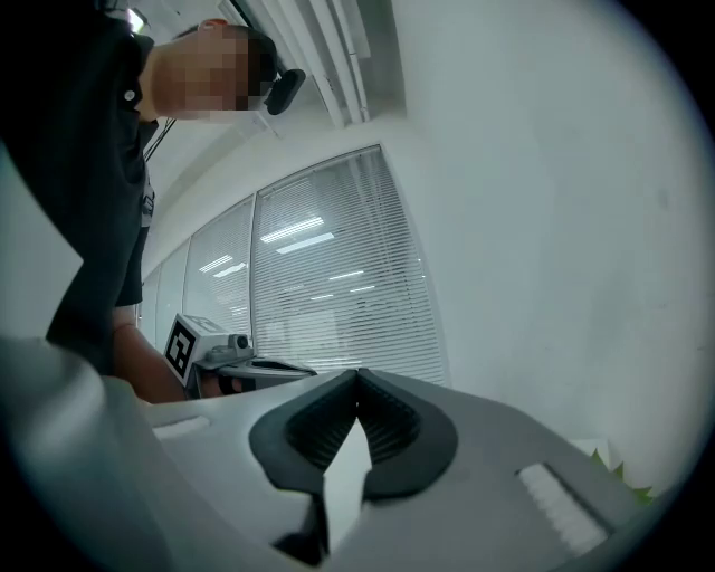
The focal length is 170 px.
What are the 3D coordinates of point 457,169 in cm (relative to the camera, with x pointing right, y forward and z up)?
(61.6, 83.5, 70.0)

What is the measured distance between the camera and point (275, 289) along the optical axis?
1021mm

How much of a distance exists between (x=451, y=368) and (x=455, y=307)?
0.967 feet

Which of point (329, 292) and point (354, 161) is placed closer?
point (329, 292)

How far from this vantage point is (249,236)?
115.1cm

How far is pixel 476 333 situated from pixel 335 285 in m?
0.764

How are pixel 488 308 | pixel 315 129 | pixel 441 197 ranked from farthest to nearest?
pixel 315 129 > pixel 441 197 > pixel 488 308

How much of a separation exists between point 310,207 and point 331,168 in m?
0.364

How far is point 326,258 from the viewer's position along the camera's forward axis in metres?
0.973

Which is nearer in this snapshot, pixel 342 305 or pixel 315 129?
pixel 342 305

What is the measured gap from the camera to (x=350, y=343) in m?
0.852

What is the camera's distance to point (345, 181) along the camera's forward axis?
105.3 cm

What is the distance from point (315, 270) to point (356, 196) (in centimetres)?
54.3

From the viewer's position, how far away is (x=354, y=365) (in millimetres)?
821

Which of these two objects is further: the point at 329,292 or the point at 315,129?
the point at 315,129

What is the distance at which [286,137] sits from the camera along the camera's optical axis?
1.332 meters

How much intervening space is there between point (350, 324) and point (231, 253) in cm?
115.0

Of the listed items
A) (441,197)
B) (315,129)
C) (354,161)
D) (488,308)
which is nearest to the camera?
(488,308)

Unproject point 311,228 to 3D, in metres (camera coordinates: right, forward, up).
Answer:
(-0.299, 1.041, 0.351)

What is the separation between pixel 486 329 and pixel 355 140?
1.550 metres

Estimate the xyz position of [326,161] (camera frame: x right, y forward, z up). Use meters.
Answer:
(-0.237, 1.128, 0.937)

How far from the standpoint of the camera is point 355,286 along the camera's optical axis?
901 millimetres

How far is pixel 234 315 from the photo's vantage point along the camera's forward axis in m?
1.077
